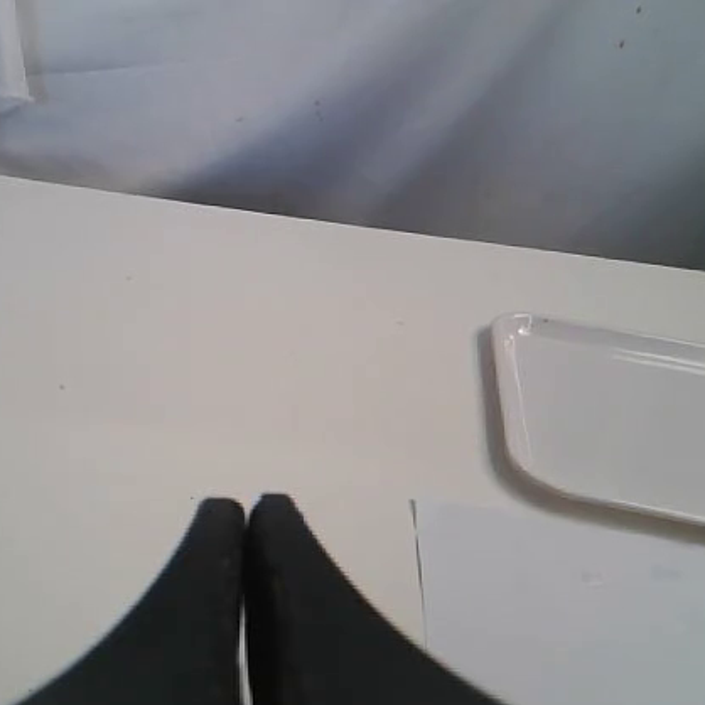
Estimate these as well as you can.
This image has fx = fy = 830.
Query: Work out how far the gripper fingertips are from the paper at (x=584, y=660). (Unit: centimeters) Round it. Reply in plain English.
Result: Distance from the claw tips to the paper at (x=584, y=660) is estimated at 29 cm.
